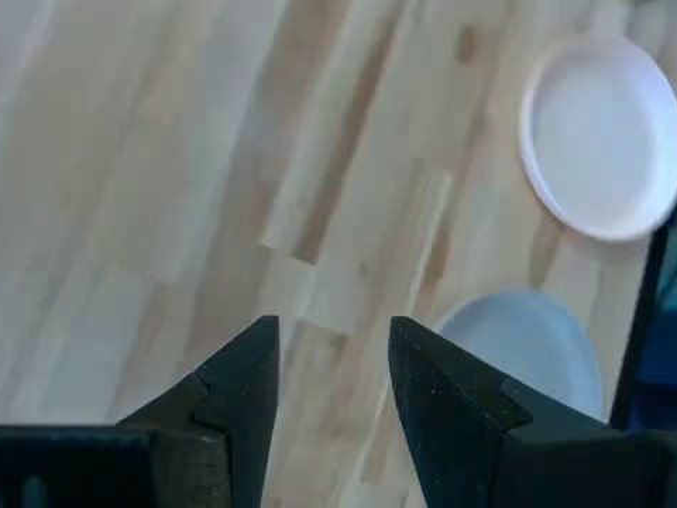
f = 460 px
viewer distance to point [584, 209] ... 43.8 cm
depth gap point [562, 151] vs point [402, 304] ... 6.8 cm
point [505, 123] range from camera ... 41.1 cm
point [631, 305] depth estimate ... 45.7 cm
camera-to-point [72, 106] distance ... 27.9 cm
measured depth of point [453, 236] ... 38.5 cm
Euclidean distance point [562, 151] to point [505, 123] ... 6.4 cm
